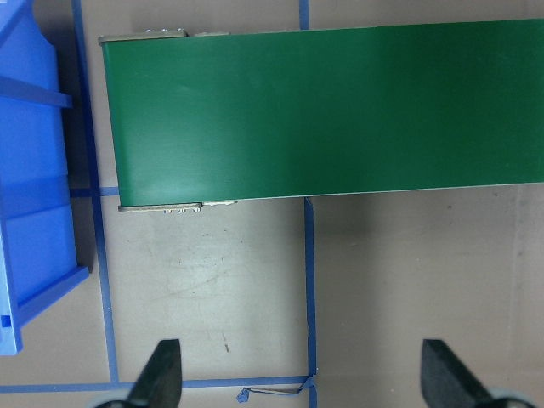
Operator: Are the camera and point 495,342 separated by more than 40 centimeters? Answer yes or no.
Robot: Yes
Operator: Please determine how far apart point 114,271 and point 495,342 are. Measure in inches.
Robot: 18.2
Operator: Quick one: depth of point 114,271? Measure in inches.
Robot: 18.1
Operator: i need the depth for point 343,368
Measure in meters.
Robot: 0.479
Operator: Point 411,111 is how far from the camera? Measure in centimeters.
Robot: 36.9
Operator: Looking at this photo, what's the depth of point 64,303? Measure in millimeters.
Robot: 464
